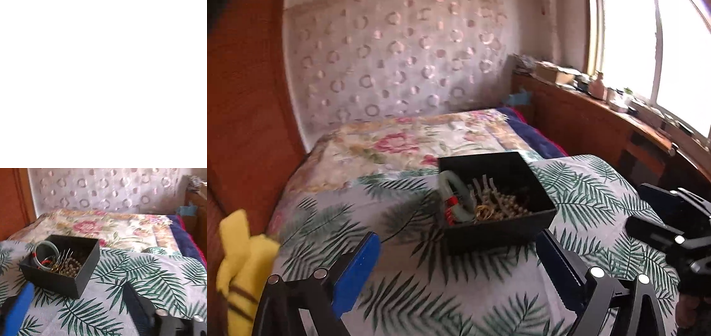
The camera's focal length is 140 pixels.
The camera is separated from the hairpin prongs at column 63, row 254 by 33.3 cm.
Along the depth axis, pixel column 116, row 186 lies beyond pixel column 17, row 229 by 72.1 cm.
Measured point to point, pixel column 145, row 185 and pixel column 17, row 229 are 174.6 cm apart.
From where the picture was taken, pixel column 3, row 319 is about 5.9 cm away.
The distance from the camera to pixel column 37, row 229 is 105.0 cm.
